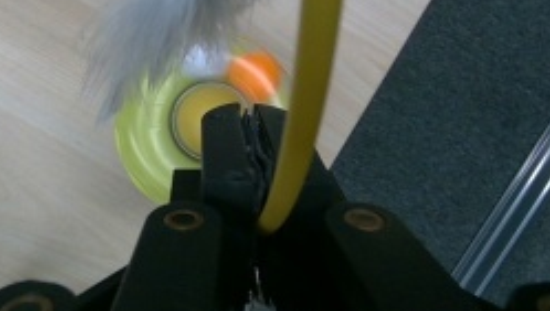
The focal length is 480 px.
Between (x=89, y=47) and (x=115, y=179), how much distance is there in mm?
83

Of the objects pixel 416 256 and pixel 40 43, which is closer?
pixel 416 256

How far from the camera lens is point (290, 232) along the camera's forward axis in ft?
0.272

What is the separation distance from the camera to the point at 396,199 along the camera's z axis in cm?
107.1

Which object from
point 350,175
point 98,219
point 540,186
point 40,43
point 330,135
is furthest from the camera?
point 540,186

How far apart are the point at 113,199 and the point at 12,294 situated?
0.245 m

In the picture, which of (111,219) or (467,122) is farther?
(467,122)

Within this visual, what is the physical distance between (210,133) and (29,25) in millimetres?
215

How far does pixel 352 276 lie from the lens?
0.213 feet

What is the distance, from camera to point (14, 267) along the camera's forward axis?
28.7 centimetres

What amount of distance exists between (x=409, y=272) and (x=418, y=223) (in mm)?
1070

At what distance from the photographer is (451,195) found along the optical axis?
109.3 cm

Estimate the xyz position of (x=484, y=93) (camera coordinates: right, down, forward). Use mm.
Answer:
(433, -133, 1069)

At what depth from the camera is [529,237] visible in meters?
1.142

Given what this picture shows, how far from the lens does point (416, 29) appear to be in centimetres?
101.7

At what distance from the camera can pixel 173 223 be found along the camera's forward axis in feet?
0.241

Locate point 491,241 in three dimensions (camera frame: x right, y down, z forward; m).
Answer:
(0.458, 0.182, 1.127)
